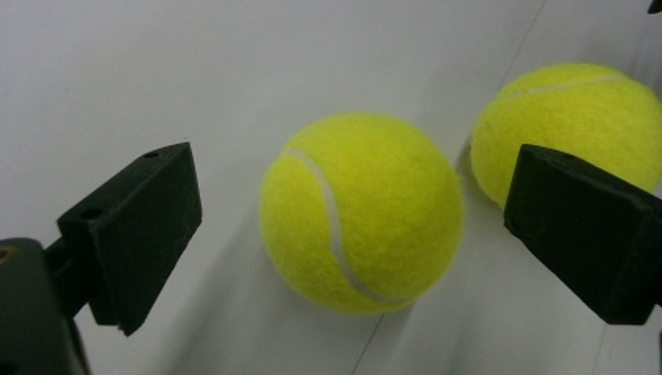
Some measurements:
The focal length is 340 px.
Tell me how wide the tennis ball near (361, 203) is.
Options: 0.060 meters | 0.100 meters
0.060 meters
